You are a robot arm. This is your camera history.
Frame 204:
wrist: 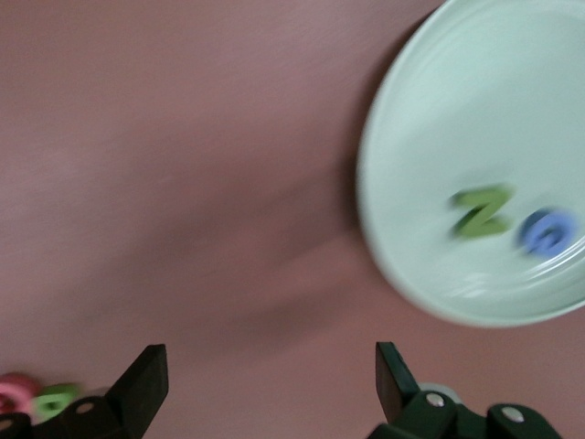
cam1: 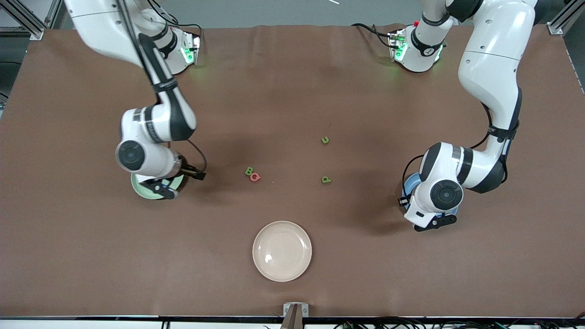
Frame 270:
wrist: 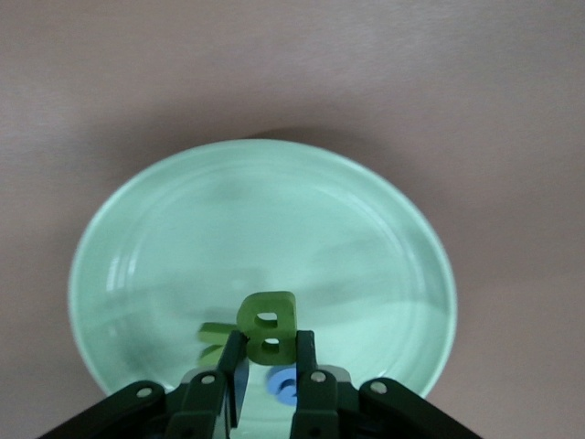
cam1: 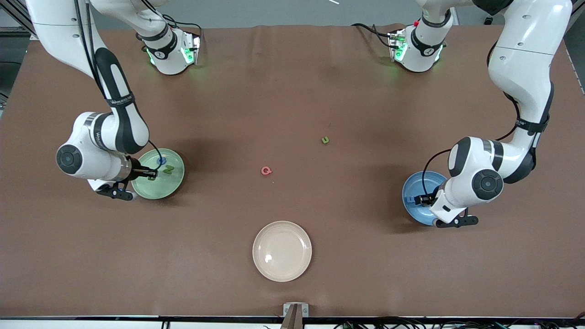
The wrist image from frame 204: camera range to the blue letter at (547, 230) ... 0.22 m
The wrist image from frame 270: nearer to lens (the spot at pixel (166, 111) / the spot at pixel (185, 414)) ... the spot at pixel (185, 414)
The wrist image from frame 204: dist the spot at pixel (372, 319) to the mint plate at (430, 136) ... 0.12 m
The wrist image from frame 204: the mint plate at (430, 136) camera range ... 0.20 m
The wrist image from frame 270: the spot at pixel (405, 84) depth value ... 0.16 m
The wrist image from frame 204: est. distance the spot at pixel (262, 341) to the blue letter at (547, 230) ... 0.20 m
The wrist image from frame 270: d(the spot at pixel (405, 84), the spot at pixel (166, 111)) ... 0.11 m
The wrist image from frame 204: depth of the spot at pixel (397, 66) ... 0.16 m
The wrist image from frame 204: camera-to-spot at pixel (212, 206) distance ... 0.21 m
